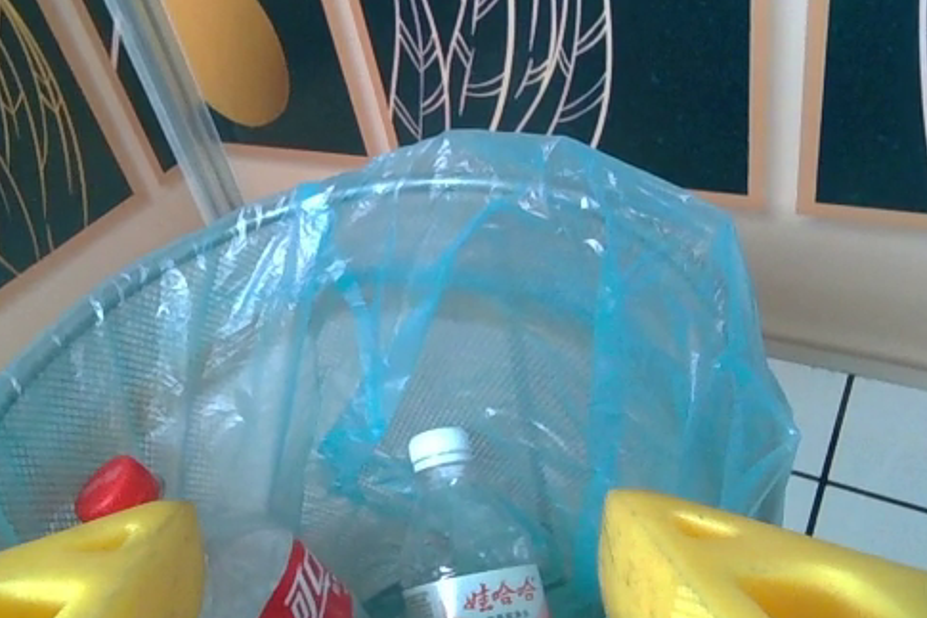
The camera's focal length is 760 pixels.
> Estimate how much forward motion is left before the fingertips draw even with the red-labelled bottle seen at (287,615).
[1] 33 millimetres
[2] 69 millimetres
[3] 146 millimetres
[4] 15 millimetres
[3]
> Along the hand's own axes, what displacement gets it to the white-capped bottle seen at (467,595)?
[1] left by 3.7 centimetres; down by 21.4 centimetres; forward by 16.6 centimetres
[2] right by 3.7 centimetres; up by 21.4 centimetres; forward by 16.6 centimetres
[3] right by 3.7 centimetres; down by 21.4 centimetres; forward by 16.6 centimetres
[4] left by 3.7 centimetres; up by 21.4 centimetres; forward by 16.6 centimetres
[3]
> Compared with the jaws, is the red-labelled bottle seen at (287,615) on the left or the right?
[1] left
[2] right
[1]
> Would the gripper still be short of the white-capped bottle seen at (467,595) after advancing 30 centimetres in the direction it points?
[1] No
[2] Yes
[1]
